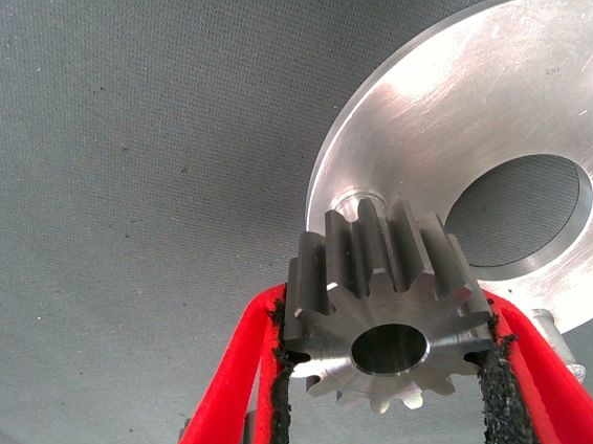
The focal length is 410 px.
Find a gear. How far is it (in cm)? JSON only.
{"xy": [388, 307], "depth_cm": 7.4}
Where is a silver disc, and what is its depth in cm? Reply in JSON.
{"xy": [557, 73], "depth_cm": 10.6}
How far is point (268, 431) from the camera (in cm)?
6.5
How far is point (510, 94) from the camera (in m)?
0.108
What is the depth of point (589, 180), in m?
0.126
